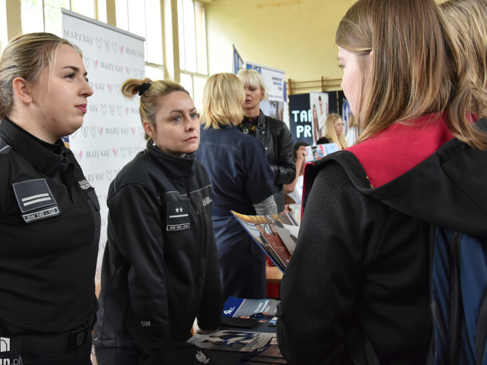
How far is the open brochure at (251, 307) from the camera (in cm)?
184.8
